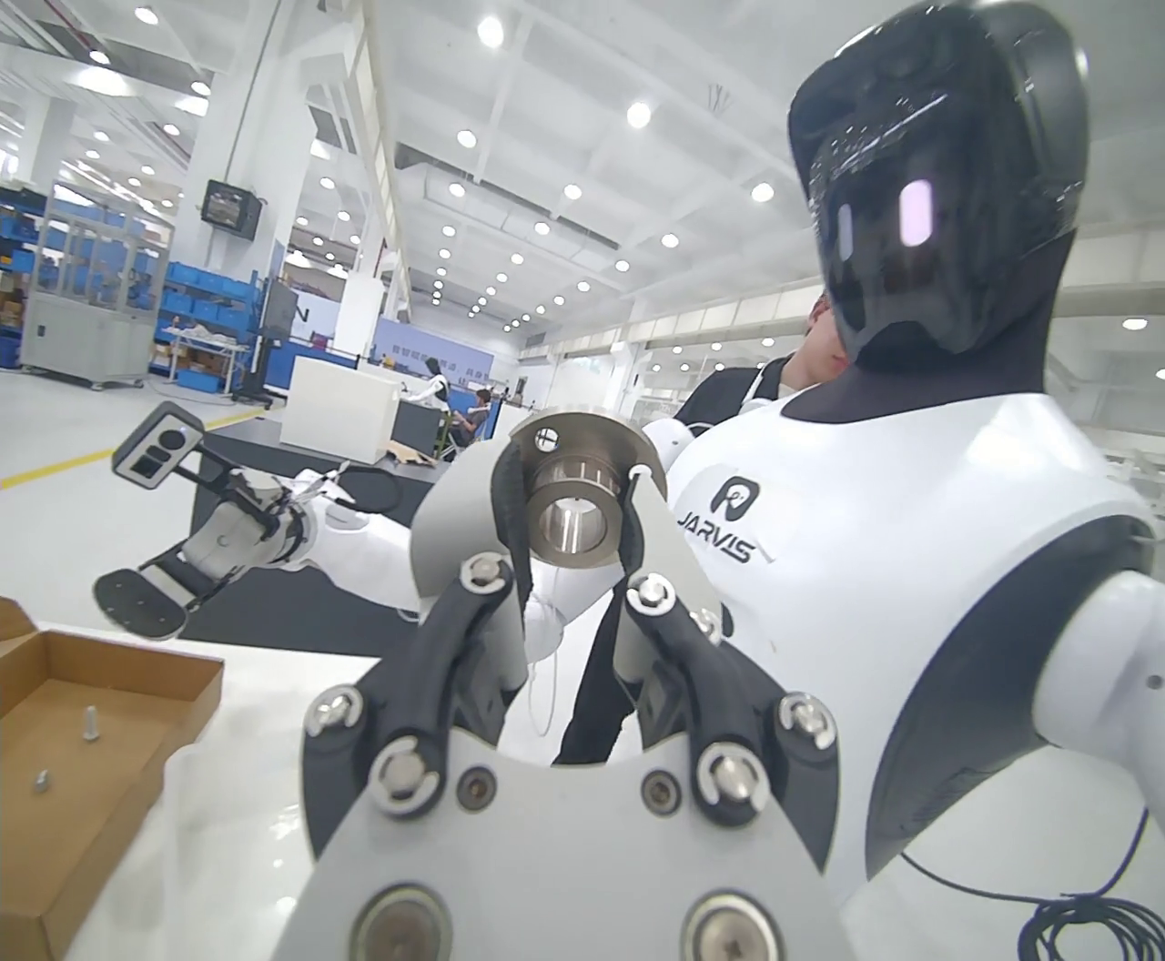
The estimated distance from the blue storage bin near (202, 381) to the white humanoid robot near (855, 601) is 686 centimetres.
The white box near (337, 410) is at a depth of 119 centimetres.
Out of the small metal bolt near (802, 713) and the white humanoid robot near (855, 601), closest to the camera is the small metal bolt.
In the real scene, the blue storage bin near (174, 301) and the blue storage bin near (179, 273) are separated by 32 centimetres, point to point.
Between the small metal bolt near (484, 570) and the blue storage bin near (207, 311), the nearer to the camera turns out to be the small metal bolt.
